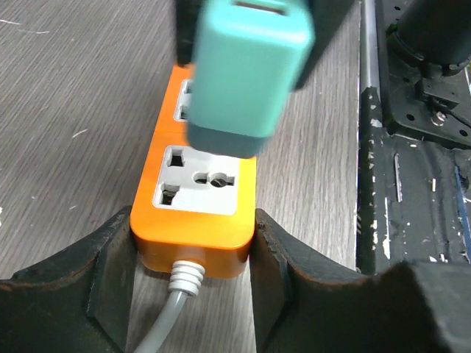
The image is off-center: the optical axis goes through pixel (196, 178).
The teal plug's position minus the fingertip position, in camera axes x right, y up, z backward, units of m: what is it?
(0.015, 0.048, 0.079)
How far and in which direction is the orange socket strip from the gripper's fingertips? Give it as x, y, z in m using camera axes x right, y up, z backward.
(0.005, -0.004, 0.032)
